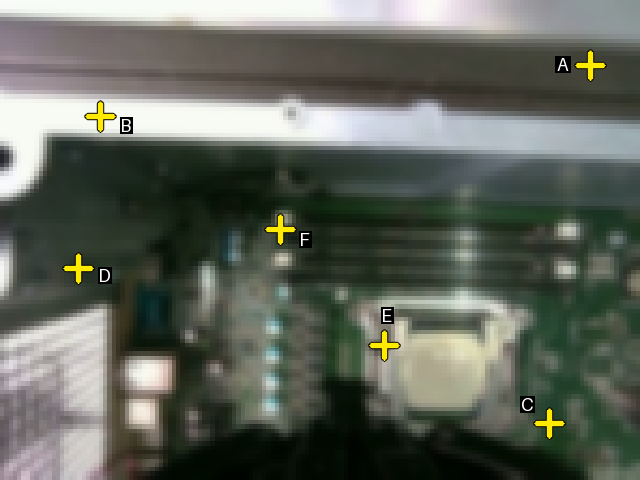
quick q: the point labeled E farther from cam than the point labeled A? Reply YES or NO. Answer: YES
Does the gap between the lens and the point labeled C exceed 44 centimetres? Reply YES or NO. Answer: NO
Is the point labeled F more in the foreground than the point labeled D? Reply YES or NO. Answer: NO
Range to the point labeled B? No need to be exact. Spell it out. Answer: seven centimetres
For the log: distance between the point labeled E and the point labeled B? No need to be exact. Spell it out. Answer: eighteen centimetres
